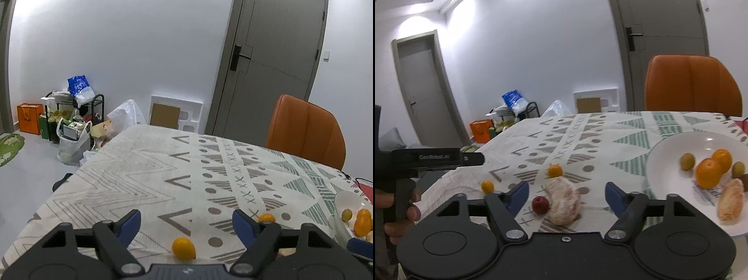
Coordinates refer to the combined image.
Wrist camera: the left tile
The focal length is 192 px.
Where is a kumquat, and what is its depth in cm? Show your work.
Location: (184, 248)
Edge pixels: (171, 248), (196, 248)
Size in pixels = 196 - 171 = 25 px
Real size ≈ 2.6 cm
Depth = focal length · real size / size in pixels = 192 · 2.6 / 25 = 20.0 cm
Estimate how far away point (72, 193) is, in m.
0.238
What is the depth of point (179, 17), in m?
1.220
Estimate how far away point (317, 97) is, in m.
1.321
